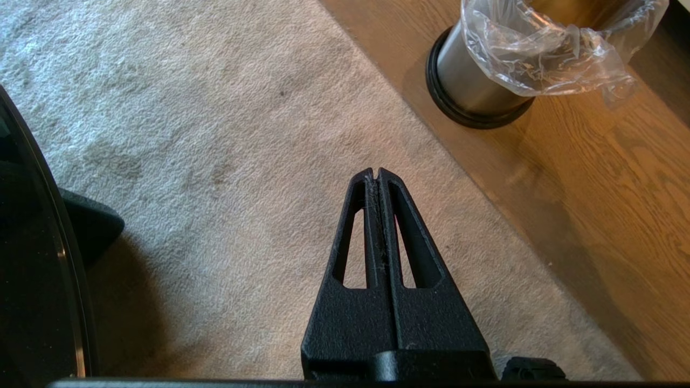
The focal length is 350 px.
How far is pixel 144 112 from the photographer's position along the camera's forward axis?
694 mm

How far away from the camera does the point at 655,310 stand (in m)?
0.68

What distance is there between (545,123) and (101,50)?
0.91 metres

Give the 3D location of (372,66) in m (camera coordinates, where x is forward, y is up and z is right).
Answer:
(0.722, 0.280, 0.054)

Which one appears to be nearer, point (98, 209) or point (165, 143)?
point (98, 209)

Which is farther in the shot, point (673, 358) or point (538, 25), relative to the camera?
point (673, 358)

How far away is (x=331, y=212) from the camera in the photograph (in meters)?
0.68

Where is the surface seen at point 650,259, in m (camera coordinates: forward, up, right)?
(0.692, -0.111, 0.600)

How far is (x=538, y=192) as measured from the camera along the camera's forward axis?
0.70 m

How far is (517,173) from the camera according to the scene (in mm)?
704

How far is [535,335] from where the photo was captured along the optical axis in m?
0.67

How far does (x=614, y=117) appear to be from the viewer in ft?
2.38

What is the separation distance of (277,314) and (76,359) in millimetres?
445

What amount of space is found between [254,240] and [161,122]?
0.30m

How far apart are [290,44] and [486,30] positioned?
418mm

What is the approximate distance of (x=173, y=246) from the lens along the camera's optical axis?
665 millimetres

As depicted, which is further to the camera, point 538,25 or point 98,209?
point 98,209
